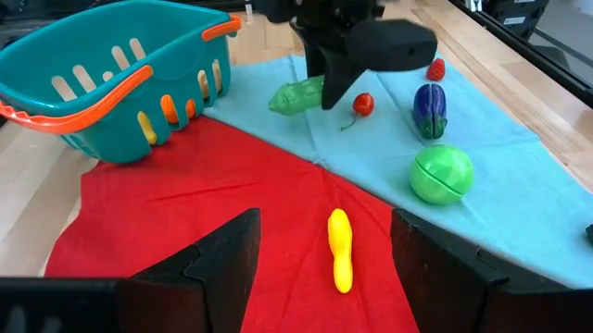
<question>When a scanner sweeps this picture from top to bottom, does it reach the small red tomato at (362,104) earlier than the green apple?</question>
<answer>yes</answer>
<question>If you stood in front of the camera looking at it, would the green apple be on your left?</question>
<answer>yes</answer>
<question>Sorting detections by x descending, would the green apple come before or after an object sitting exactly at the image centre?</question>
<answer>before</answer>
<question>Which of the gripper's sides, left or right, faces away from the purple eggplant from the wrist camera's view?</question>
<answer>left</answer>
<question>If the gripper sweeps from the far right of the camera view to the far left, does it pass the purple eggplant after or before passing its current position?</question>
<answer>before</answer>
